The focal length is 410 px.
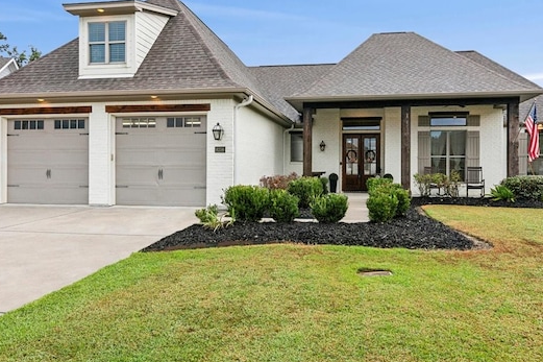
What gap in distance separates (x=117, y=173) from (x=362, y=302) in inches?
360

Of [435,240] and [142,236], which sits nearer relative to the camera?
[435,240]

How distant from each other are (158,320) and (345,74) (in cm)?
1189

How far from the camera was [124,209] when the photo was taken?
1050 centimetres

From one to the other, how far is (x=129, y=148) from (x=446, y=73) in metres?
9.90

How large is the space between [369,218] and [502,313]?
4.57 m

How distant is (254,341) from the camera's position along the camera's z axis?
2.77m

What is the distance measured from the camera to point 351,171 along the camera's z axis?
1527 centimetres

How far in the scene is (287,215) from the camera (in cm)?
720

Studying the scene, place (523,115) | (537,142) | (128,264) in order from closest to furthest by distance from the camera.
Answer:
(128,264) → (537,142) → (523,115)

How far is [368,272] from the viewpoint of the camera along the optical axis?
438 cm

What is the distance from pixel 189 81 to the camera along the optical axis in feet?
34.2

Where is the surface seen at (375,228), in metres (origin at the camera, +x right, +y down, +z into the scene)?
(1.73, 0.79, 6.69)

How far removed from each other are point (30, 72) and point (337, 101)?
907 centimetres

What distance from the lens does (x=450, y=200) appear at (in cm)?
1156

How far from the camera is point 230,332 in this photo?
2.92 metres

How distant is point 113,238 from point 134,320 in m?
3.84

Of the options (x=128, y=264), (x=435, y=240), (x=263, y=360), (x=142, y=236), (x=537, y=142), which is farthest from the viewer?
(x=537, y=142)

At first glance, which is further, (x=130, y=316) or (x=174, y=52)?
(x=174, y=52)

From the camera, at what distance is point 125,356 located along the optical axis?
2599 millimetres

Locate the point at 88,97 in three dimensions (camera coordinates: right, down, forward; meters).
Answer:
(-4.79, -2.19, 10.77)

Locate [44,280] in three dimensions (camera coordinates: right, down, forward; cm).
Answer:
(-239, 104, 440)

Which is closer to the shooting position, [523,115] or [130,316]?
[130,316]
